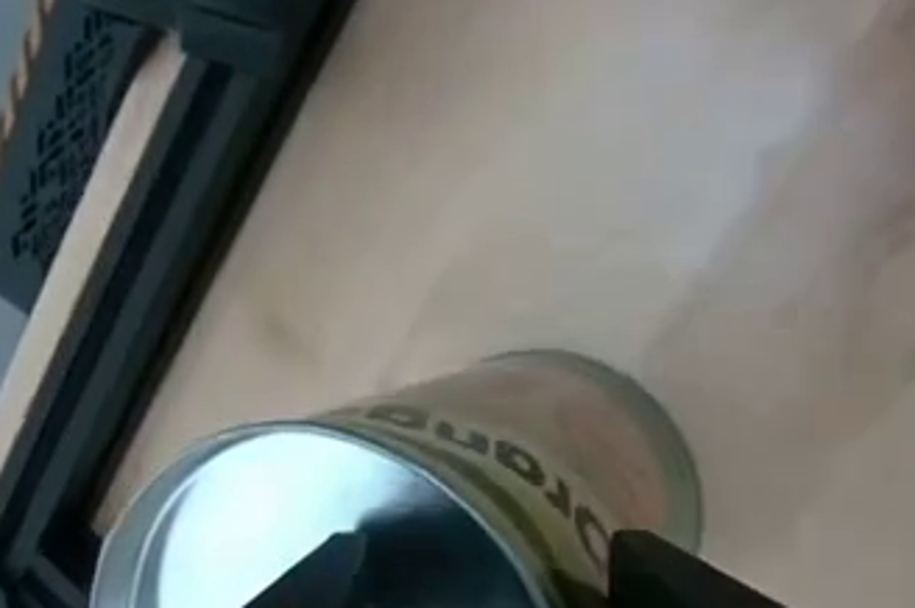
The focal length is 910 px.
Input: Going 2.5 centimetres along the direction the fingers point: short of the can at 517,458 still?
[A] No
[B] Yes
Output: A
